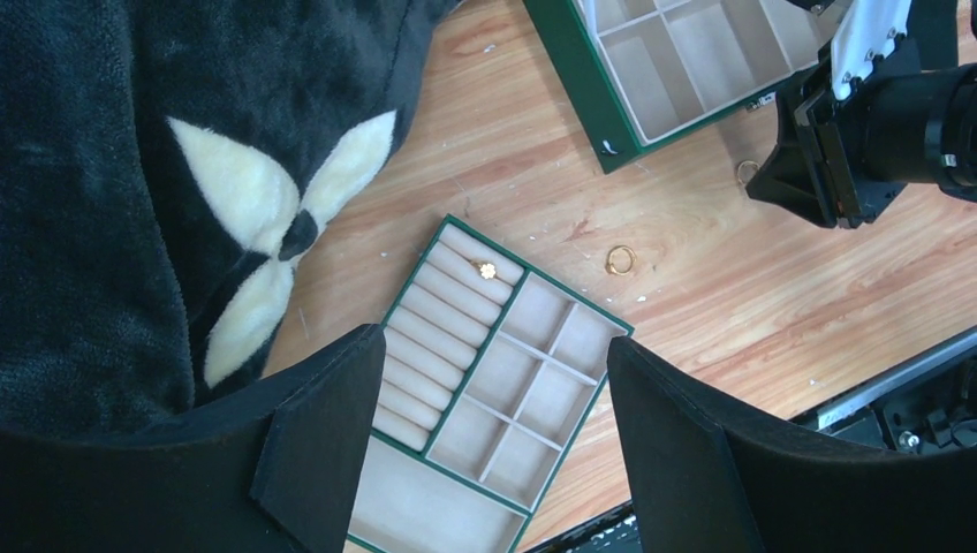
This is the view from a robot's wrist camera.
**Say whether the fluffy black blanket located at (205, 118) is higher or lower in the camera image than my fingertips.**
Higher

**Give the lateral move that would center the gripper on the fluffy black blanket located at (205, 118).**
Left 11.1 cm

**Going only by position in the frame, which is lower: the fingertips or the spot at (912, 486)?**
The spot at (912, 486)

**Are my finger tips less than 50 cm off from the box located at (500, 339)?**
Yes

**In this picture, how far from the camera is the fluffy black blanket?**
18.5 cm

